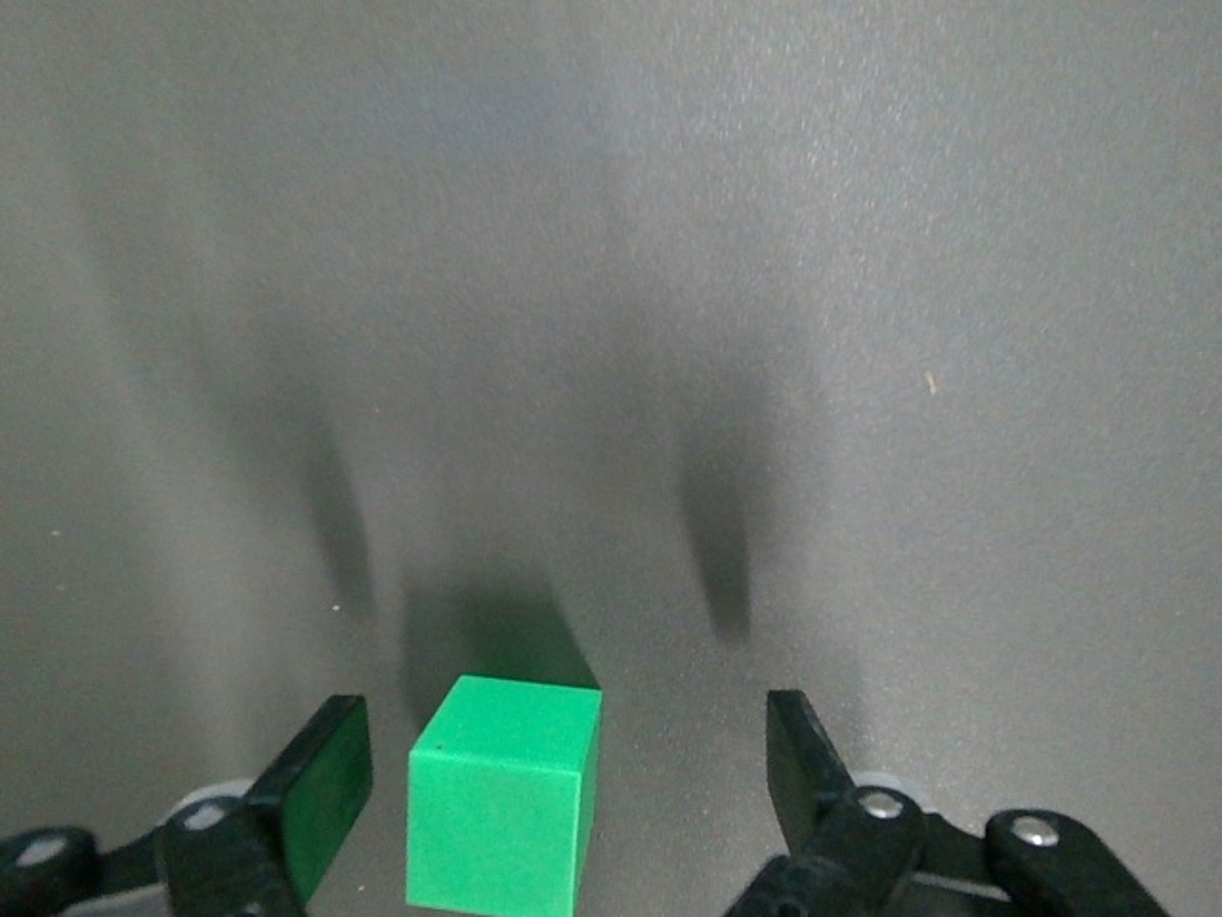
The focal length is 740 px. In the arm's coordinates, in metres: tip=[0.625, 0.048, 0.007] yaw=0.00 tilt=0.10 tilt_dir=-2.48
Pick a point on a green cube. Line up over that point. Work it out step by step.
Green cube: pixel (503, 795)
Spot straight below the gripper: (570, 746)
Gap right in the image ≈ -0.011 m
Gap up in the image ≈ 0.001 m
Image right, in the arm's axes = (cos(yaw), sin(yaw)) = (cos(0.00), sin(0.00)) = (1.000, 0.000)
Image up, in the arm's axes = (-sin(yaw), cos(yaw)) = (0.000, 1.000)
Move = gap right × image right + gap up × image up = -0.011 × (1.000, 0.000) + 0.001 × (0.000, 1.000) = (-0.011, 0.001) m
Goal = tip + move = (0.625, 0.048) + (-0.011, 0.001) = (0.614, 0.049) m
Length of the move = √((-0.011)² + 0.001²) = 0.011 m
Lined up before moving (within 0.02 m)? 0.011 < 0.02, so yes
